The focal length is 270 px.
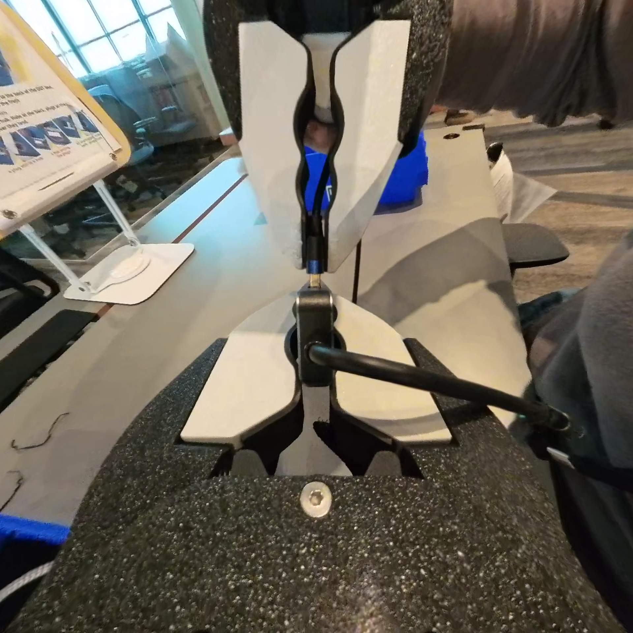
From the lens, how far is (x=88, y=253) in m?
2.376

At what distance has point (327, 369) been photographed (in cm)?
7.5

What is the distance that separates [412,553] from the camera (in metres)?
0.042

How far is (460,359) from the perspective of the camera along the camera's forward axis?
25.5 cm

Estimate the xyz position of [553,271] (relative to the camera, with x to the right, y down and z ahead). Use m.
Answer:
(1.050, -0.198, 1.177)

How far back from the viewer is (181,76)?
128.41 inches

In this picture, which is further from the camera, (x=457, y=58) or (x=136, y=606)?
(x=457, y=58)

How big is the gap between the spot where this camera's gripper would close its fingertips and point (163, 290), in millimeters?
404

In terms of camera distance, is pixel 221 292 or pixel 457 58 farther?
pixel 221 292

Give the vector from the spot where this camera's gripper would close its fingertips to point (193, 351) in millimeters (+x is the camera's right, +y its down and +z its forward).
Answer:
(-156, 55, 196)

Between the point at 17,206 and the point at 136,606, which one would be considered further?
the point at 17,206

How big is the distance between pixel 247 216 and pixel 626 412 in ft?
1.960

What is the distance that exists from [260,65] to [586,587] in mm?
163

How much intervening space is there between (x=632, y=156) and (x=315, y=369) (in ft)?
8.695

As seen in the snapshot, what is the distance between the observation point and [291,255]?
11.5 centimetres

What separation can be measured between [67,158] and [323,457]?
55.8 cm

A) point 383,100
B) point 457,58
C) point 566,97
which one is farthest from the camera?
point 566,97

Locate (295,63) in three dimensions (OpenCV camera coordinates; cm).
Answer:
(-0.8, -9.5, 9.9)

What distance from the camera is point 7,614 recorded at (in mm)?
156

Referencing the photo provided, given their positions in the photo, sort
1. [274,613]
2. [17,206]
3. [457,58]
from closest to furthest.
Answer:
[274,613] < [457,58] < [17,206]

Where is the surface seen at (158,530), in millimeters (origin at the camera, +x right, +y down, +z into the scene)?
(-26, 36, 44)

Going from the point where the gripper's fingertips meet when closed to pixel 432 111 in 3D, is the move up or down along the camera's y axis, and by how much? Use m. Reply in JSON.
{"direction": "up", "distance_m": 0.529}

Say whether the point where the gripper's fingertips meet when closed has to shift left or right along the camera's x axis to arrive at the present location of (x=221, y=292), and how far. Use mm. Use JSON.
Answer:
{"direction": "left", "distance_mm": 147}

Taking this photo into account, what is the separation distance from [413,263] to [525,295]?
1.073m

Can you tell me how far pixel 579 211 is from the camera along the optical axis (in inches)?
55.07

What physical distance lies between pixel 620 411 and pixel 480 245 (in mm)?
266

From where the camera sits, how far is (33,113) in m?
0.380
